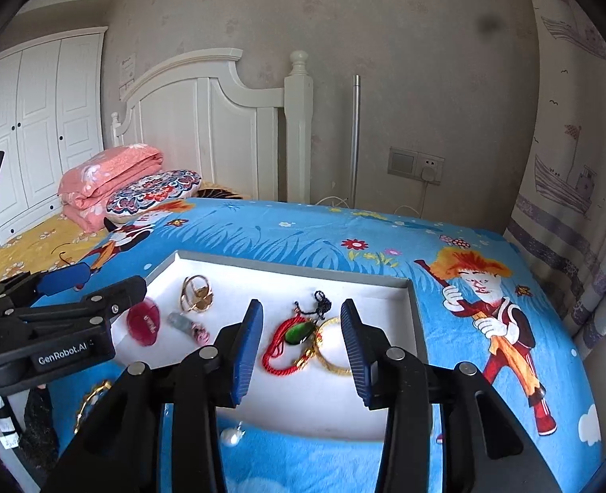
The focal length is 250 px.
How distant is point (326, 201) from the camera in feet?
2.877

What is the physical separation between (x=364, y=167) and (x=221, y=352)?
78.0 centimetres

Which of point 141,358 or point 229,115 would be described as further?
point 229,115

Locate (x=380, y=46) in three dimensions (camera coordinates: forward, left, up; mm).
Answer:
(542, -241, 616)

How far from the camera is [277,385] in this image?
17.7cm

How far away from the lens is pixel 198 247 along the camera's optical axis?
0.366m

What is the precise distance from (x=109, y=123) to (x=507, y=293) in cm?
242.6

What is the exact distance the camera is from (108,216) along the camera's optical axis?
637 mm

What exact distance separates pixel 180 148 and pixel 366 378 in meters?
1.249

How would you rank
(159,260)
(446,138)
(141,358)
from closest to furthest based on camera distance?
1. (141,358)
2. (159,260)
3. (446,138)

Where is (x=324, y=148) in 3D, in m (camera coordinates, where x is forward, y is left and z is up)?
(0.790, -0.073, 0.335)

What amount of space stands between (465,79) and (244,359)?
2.735ft

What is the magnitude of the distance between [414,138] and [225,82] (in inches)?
28.50

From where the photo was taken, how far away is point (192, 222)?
436 mm

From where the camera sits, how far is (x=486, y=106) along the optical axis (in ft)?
1.594

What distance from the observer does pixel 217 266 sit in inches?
11.46

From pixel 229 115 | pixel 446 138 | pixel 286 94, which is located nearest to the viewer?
pixel 446 138

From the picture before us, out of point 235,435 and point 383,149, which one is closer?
point 235,435

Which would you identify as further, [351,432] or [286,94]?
[286,94]

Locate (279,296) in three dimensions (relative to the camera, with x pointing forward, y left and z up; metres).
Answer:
(0.266, 0.026, -0.055)

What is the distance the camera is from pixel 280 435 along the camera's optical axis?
0.141 metres

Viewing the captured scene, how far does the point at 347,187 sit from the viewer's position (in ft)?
2.695

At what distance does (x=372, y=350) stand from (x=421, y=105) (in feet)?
2.494
